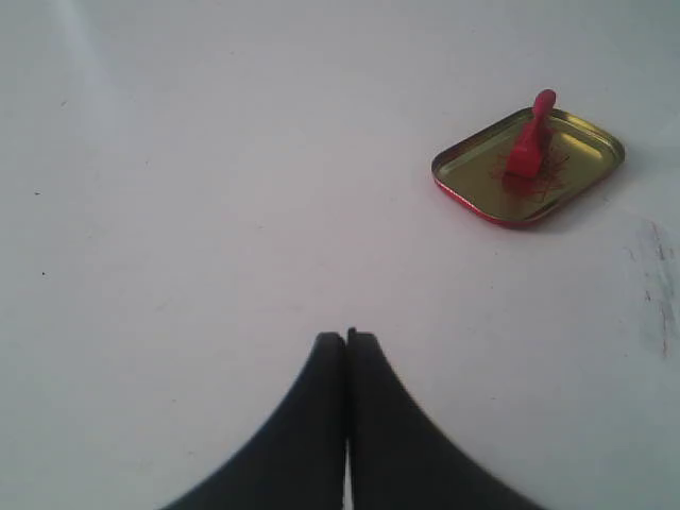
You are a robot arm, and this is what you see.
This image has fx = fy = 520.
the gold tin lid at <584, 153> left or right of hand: Right
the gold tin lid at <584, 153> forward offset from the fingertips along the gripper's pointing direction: 0.266 meters
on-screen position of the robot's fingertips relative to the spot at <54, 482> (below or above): Above
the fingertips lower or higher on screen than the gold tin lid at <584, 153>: Lower
